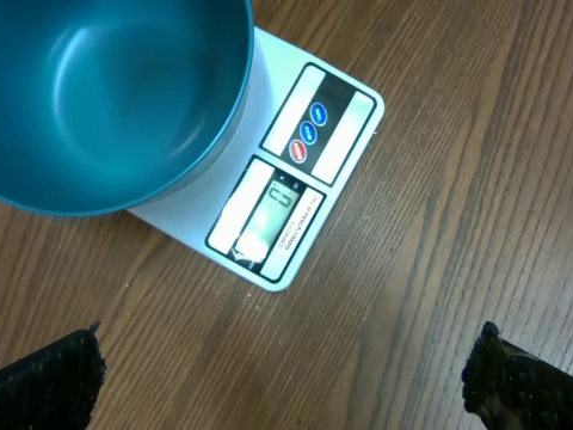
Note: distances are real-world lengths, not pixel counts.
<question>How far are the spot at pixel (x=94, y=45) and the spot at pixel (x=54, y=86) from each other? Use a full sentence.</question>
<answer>In the real scene, the spot at pixel (x=94, y=45) and the spot at pixel (x=54, y=86) are separated by 0.038 meters, point to point.</answer>
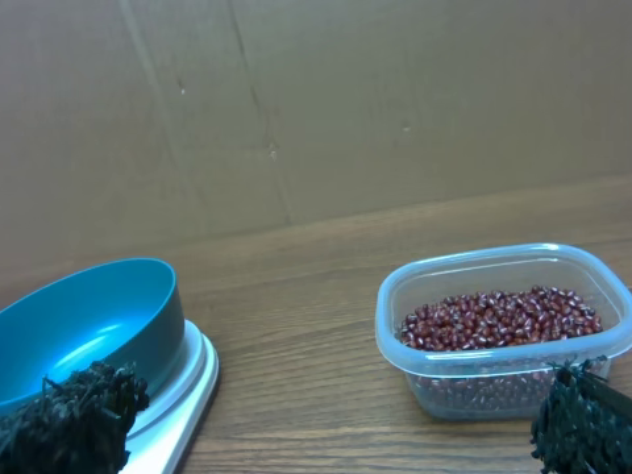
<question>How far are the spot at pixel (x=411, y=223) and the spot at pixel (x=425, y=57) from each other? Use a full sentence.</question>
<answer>In the real scene, the spot at pixel (x=411, y=223) and the spot at pixel (x=425, y=57) are separated by 0.212 meters, point to point.</answer>
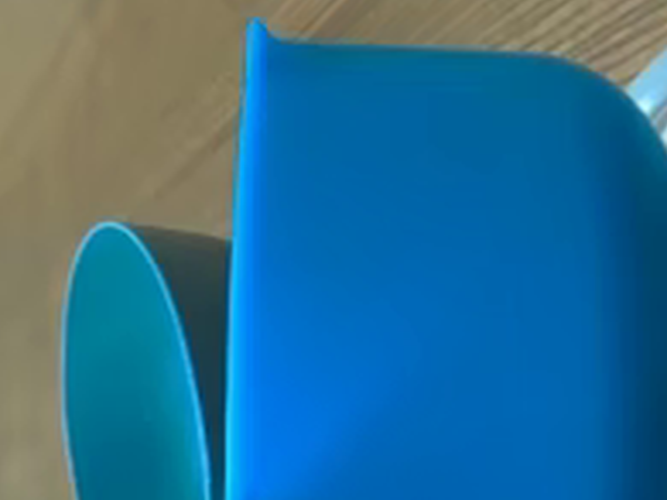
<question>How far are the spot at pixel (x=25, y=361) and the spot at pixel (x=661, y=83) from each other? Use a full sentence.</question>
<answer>In the real scene, the spot at pixel (x=25, y=361) and the spot at pixel (x=661, y=83) are separated by 0.821 meters, point to point.</answer>
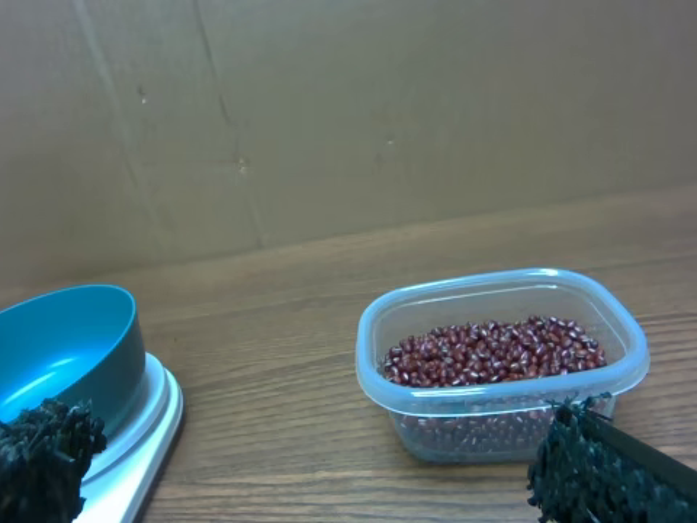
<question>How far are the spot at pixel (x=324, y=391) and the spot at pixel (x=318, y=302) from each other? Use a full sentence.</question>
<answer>In the real scene, the spot at pixel (x=324, y=391) and the spot at pixel (x=318, y=302) are separated by 0.134 meters, point to point.</answer>
